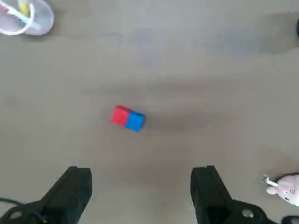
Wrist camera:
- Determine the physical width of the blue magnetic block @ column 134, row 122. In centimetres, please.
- 3.6 cm
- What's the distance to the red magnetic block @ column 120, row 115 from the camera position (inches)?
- 21.2 in
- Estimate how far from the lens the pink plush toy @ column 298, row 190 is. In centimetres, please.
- 55.6 cm
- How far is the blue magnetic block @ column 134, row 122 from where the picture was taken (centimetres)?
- 54.0 cm
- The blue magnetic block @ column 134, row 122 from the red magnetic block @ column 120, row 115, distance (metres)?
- 0.035 m
